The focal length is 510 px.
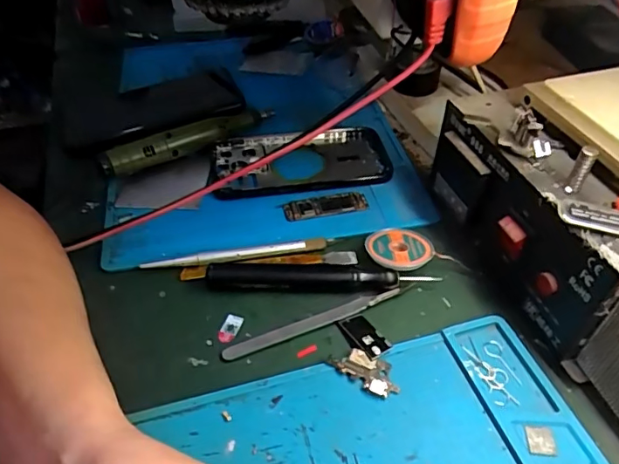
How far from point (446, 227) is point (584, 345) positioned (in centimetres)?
12.3

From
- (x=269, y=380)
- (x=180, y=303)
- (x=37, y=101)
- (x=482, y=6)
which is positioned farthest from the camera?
(x=37, y=101)

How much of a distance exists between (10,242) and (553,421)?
308mm

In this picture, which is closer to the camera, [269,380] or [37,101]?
[269,380]

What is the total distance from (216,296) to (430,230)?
16.2 cm

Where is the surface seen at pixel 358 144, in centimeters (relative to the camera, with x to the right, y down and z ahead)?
(4.3, -7.8, 45.2)

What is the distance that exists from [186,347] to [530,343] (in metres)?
0.21

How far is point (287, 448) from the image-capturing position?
0.853ft

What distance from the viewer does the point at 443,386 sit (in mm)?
283

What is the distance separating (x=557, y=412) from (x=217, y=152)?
1.004 feet

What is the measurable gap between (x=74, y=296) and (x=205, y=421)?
102mm

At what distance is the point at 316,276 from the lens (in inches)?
12.91

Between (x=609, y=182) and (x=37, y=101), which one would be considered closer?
(x=609, y=182)

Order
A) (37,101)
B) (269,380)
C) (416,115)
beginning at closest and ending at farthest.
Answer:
(269,380), (416,115), (37,101)

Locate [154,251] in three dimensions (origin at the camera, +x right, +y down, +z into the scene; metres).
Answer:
(-0.109, 0.014, 0.355)

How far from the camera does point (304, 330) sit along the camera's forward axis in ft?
1.02

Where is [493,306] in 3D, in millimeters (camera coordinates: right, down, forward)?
(118, 48, 328)

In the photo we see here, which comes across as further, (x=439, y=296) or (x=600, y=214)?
(x=439, y=296)

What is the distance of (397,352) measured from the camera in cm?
29.8

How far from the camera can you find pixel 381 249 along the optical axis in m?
0.34

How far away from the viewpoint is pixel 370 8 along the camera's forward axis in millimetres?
381

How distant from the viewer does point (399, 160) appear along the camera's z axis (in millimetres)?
420

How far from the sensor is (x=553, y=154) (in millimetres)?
296
